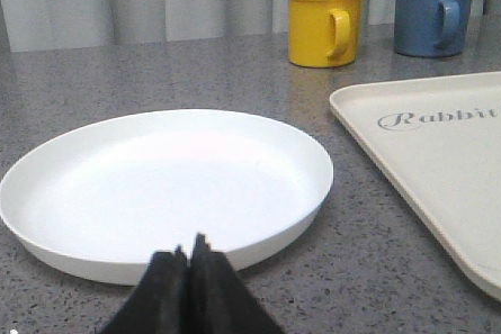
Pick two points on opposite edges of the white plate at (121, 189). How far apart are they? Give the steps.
True span ~ 17.3 cm
Edge pixels: (2, 218), (332, 170)
Span in pixels = sqrt((332 - 2)**2 + (218 - 170)**2) = 333 px
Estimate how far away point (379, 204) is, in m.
0.298
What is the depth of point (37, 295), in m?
0.248
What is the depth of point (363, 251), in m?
0.259
